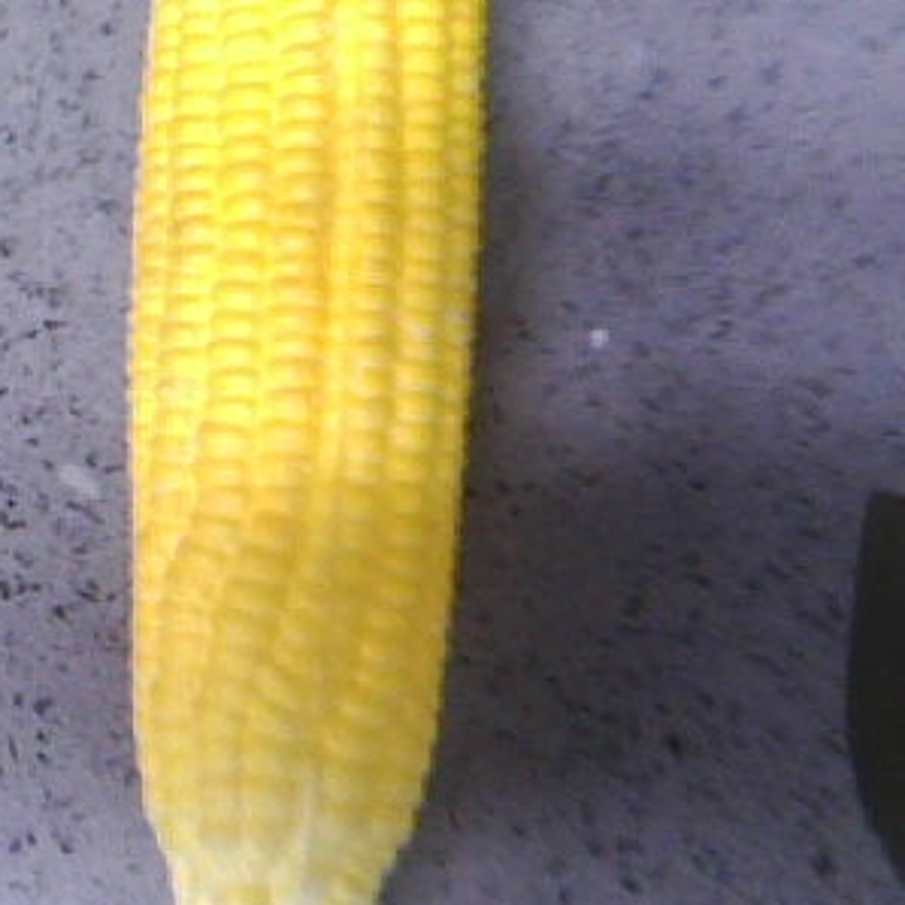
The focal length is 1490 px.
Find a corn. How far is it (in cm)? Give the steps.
Location: (307, 180)
Edge pixels: (131, 386), (464, 401)
Size in pixels = sqrt((464 - 131)^2 + (401 - 386)^2) = 333 px
Actual size: about 4.5 cm
Distance = focal length * actual size / size in pixels = 1490 * 4.5 / 333 = 20.1 cm
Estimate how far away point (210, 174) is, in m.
0.202
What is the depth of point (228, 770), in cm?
18.3
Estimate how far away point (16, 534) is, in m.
0.227
